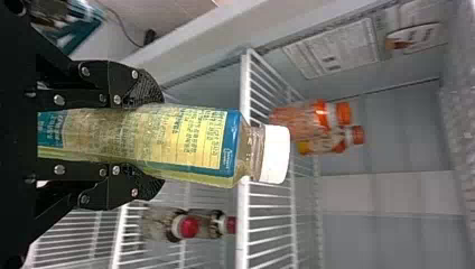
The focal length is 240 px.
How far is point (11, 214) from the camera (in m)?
0.084
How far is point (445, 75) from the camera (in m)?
0.463
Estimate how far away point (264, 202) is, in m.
0.692
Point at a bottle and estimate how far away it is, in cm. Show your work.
Position in the image: (192, 144)
Opposite edges: (159, 178), (166, 104)
Size in the image = √((166 - 159)² + (178 - 104)²) = 74 px
Actual size ≈ 4.7 cm
Depth = focal length · actual size / size in the image = 240 · 4.7 / 74 = 15.2 cm
